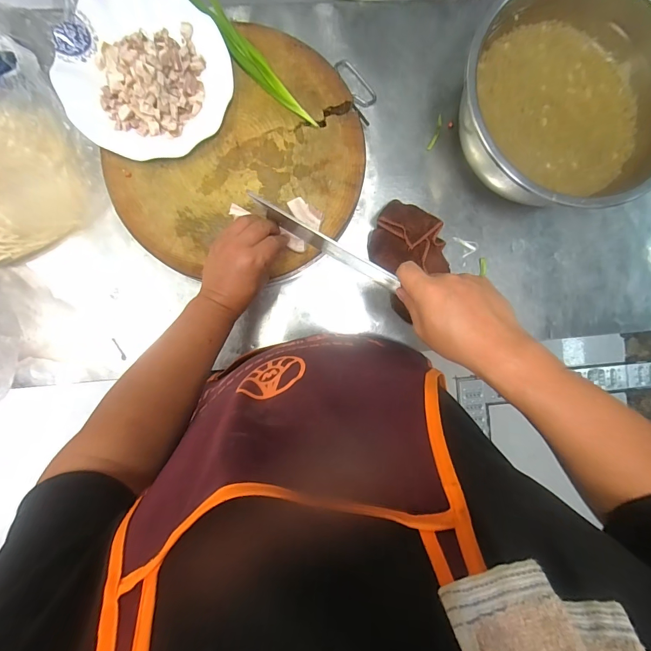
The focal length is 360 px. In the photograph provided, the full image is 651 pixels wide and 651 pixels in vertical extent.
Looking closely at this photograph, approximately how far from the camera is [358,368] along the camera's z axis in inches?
12.98

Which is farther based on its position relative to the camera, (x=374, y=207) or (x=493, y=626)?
(x=374, y=207)

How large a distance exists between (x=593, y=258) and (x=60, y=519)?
2.591ft

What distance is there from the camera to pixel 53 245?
58.2 centimetres

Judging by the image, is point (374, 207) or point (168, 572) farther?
point (374, 207)

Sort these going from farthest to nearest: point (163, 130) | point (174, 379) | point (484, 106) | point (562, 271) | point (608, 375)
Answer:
point (608, 375), point (562, 271), point (484, 106), point (163, 130), point (174, 379)

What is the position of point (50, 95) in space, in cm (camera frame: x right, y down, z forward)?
(-36.4, -30.5, 47.2)

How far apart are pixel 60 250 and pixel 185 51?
363mm

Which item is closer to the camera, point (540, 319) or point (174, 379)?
point (174, 379)

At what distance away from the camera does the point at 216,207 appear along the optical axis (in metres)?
0.513

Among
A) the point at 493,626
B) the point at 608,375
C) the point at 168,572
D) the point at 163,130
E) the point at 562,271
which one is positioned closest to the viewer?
the point at 493,626

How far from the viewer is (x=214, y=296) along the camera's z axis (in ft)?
1.486

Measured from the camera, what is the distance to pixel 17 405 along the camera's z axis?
1.480m

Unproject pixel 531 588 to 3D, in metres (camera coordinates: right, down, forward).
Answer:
(0.083, 0.106, 0.151)

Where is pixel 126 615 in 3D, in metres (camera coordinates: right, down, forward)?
(-0.097, 0.140, 0.182)

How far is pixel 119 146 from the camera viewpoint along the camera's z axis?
1.590ft

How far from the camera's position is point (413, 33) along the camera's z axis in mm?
612

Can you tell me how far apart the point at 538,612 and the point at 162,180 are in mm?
576

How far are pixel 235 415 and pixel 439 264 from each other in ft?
1.415

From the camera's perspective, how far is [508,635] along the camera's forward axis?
144 millimetres

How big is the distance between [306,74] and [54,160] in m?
0.379

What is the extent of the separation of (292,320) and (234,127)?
1.066ft

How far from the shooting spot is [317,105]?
1.683ft
